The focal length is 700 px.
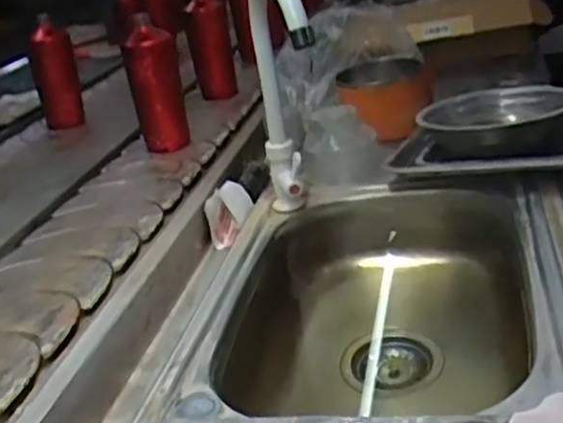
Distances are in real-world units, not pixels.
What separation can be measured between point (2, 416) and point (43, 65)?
85.6 cm

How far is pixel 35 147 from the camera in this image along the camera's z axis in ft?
4.10

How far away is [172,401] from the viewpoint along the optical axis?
588 mm

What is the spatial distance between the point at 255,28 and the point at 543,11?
695 millimetres

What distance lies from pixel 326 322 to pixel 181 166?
1.006 ft

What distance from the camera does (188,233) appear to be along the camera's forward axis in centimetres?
86.2

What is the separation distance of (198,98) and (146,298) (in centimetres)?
65.7

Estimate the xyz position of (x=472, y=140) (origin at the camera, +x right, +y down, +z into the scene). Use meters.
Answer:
(0.232, -0.087, 0.853)

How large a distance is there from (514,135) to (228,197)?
359mm

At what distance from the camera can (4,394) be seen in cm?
58.9

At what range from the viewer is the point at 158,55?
1027mm

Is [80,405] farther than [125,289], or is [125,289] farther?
[125,289]

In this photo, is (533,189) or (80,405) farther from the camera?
(533,189)

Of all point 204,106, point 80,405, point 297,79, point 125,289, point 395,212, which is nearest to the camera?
point 80,405

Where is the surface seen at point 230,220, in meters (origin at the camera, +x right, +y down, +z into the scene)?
(-0.067, 0.012, 0.915)

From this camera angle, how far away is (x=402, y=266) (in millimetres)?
832

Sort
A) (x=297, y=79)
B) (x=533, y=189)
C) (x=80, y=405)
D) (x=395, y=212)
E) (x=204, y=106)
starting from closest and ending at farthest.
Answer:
(x=80, y=405) → (x=533, y=189) → (x=395, y=212) → (x=297, y=79) → (x=204, y=106)

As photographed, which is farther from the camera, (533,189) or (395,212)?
(395,212)

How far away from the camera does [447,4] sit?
1.58 metres

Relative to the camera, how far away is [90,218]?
0.92 m

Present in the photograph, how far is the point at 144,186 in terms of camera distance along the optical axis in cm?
100.2

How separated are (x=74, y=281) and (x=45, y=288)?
1.23 inches

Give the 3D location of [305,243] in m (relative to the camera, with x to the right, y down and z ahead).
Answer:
(0.032, 0.042, 0.930)
